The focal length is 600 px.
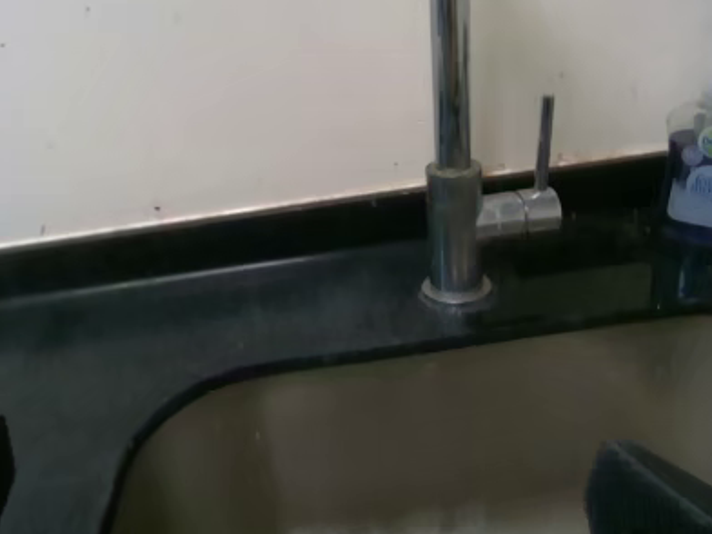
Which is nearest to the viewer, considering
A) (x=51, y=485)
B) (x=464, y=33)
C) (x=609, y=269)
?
(x=51, y=485)

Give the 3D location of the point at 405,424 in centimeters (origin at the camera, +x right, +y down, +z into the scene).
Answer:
(3.2, 10.2, 39.6)

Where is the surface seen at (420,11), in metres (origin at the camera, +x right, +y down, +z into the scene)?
(0.048, -0.195, 0.453)

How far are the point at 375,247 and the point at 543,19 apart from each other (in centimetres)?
22.3

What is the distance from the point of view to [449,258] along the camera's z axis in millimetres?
422

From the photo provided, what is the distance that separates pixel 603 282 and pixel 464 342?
0.118 metres

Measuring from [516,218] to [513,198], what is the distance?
0.052 ft

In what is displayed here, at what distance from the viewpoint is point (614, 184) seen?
0.516 m

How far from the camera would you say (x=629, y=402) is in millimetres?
417

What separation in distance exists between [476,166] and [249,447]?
0.767 ft

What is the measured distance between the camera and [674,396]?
0.423 meters

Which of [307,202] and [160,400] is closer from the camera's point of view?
[160,400]

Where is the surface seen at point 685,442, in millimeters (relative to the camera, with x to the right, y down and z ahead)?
(214, 114, 412)

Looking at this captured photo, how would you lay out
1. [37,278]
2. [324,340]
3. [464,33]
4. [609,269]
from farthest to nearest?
[37,278], [609,269], [324,340], [464,33]

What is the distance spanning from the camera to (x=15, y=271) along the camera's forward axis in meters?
0.492

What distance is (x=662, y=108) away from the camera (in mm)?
512

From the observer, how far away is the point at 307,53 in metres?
0.456

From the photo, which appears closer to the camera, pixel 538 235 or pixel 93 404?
pixel 93 404

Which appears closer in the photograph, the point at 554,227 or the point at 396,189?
the point at 554,227

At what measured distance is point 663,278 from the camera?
435 mm

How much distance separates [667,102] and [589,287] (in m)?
0.192

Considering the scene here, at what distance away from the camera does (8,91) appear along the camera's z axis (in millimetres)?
436

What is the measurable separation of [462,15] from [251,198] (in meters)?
0.234
